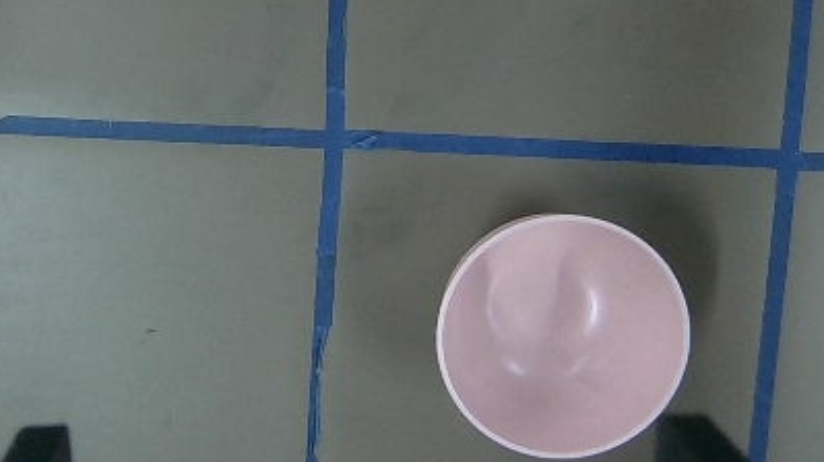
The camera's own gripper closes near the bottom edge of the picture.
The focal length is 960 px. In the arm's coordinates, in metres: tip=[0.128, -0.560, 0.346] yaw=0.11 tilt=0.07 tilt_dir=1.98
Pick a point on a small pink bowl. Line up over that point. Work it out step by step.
Small pink bowl: at (560, 333)
Going straight down, the gripper lands at: (330, 181)
Error right in the picture ≈ 0.120 m
Error up in the picture ≈ -0.085 m
Picture right, in the arm's axes = (cos(yaw), sin(yaw)) = (cos(0.11), sin(0.11)) = (0.994, 0.110)
Picture up, in the arm's axes = (-sin(yaw), cos(yaw)) = (-0.110, 0.994)
Move = error right × picture right + error up × picture up = 0.120 × (0.994, 0.110) + (-0.085) × (-0.110, 0.994) = (0.129, -0.071) m
Goal = tip + move = (0.128, -0.560) + (0.129, -0.071) = (0.257, -0.631) m
Length of the move = √(0.129² + (-0.071)²) = 0.147 m
Lined up before moving (within 0.02 m)? 0.147 ≥ 0.02, so no
